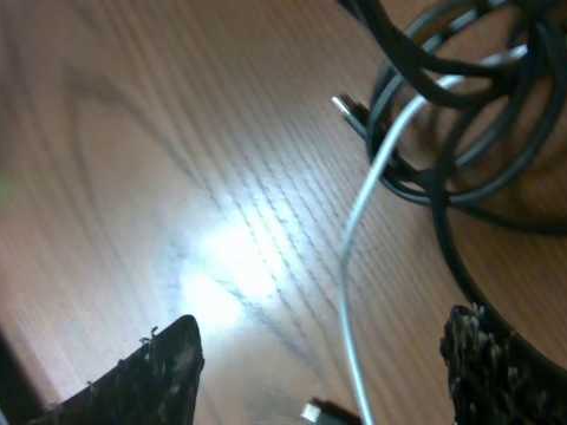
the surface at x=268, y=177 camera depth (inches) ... 7.5
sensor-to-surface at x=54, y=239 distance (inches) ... 10.0
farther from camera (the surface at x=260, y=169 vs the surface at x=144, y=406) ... surface at x=260, y=169
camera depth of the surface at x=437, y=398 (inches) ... 6.8
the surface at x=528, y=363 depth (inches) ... 2.5
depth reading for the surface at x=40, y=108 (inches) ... 9.5
